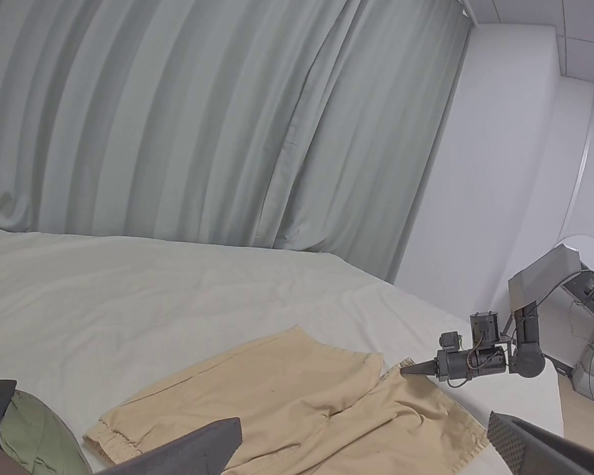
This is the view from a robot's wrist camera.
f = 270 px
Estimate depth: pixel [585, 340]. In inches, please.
55.2
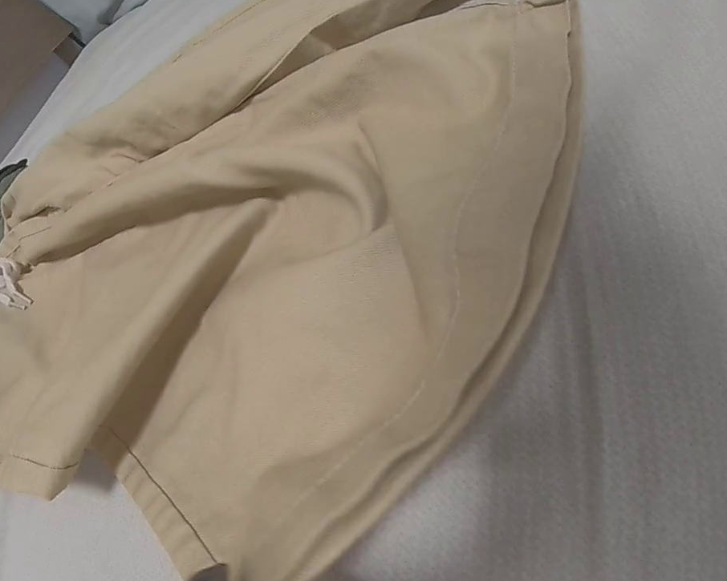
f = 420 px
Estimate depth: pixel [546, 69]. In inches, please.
5.3
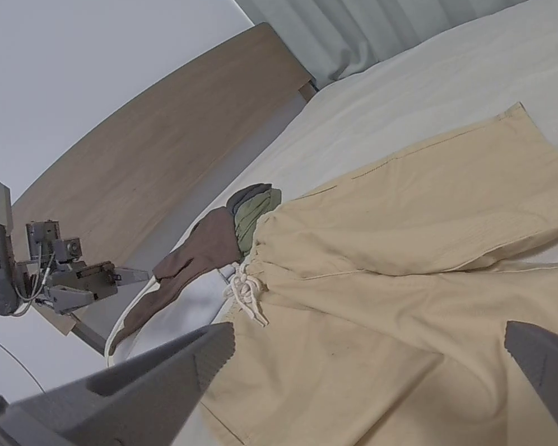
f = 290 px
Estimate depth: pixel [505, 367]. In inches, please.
5.3
